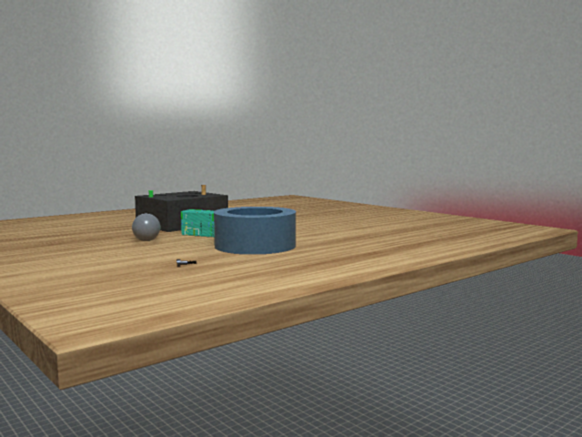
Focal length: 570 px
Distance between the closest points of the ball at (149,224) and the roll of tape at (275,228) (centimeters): 8.7
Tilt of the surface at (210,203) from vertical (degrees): 0
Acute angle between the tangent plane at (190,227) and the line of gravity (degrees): 0
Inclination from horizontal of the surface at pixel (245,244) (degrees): 90
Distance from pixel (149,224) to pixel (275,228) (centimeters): 19.1
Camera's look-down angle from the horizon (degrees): 8
